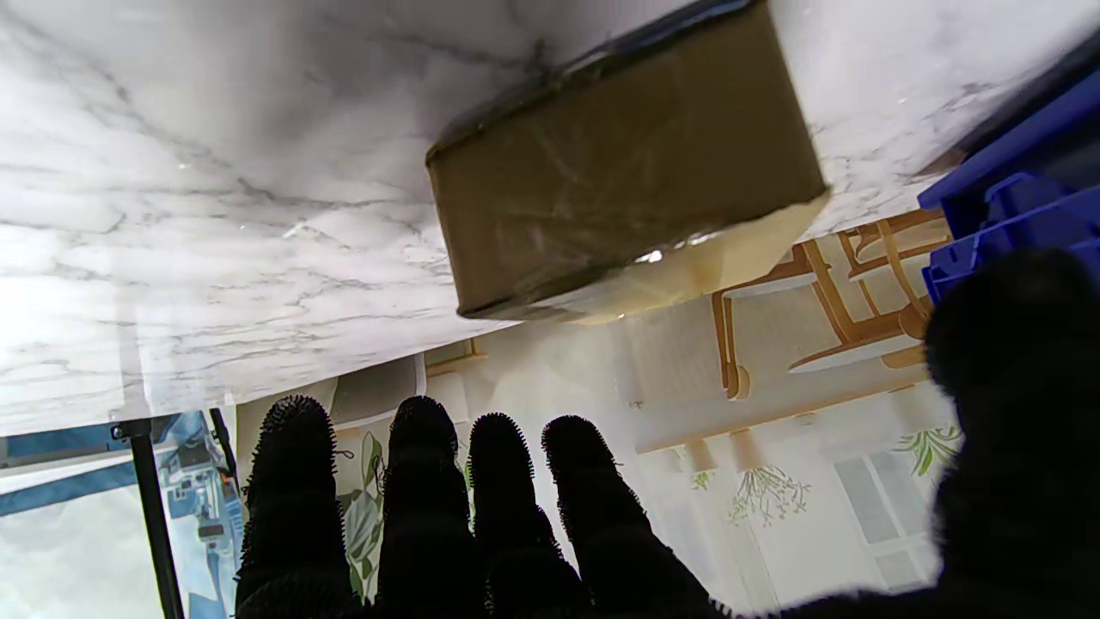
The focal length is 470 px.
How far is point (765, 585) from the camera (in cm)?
55.2
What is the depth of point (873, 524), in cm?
55.2
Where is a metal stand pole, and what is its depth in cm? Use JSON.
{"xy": [155, 507], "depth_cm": 51.1}
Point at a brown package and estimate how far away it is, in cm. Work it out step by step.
Position in the image: (623, 175)
Opposite edges: (443, 236), (802, 114)
Span in pixels = √((802 - 443)² + (236 - 114)²) = 379 px
True span ≈ 8.1 cm
Depth = focal length × true span / span in pixels = 470 × 8.1 / 379 = 10.0 cm
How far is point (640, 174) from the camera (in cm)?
9.7
